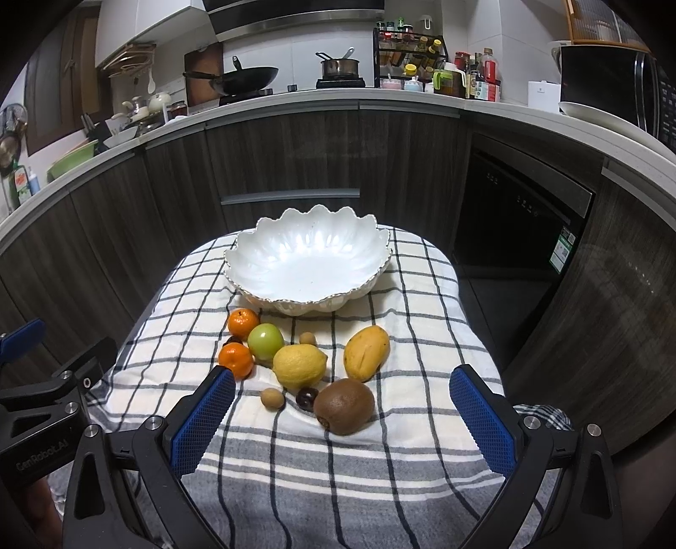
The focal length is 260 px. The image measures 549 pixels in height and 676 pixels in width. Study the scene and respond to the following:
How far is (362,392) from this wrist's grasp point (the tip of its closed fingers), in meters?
0.143

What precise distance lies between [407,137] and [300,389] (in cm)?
87.2

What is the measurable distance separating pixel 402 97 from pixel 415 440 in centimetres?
92.4

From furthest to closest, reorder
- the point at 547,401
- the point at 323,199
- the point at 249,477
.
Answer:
the point at 323,199
the point at 547,401
the point at 249,477

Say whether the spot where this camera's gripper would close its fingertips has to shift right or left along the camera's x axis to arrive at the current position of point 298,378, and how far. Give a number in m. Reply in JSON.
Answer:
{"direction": "left", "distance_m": 0.050}

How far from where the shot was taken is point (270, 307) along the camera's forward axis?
0.359 metres

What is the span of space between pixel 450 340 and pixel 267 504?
1.039 ft

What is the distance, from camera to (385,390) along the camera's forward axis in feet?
0.981

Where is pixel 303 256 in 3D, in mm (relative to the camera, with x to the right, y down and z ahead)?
(-75, -68, 512)

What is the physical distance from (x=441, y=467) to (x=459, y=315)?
0.238 metres

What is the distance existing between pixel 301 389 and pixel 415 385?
140 mm

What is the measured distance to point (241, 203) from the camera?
1.001 m

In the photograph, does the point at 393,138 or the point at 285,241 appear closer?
the point at 285,241

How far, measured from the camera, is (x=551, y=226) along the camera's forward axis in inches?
15.40

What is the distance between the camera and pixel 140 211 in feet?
2.940

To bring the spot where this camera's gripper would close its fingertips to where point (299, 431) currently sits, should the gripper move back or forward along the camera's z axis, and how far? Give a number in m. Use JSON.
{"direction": "forward", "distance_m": 0.128}

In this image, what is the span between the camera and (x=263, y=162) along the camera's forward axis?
883 millimetres

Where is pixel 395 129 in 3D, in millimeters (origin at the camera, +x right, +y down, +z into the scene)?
(188, -563, 773)

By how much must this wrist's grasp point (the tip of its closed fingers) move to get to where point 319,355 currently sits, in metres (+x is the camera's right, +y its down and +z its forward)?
(-0.027, 0.038, 0.167)

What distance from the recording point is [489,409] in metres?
0.072

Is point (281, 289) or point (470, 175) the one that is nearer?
point (281, 289)

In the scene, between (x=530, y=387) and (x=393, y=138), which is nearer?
(x=530, y=387)

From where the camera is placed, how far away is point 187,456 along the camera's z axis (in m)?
0.061

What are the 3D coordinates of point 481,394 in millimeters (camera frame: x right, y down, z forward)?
(51, 38, 81)

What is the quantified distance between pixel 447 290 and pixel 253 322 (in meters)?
0.322

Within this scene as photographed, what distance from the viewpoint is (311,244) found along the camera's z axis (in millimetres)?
535

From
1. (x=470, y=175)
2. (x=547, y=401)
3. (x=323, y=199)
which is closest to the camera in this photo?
(x=547, y=401)
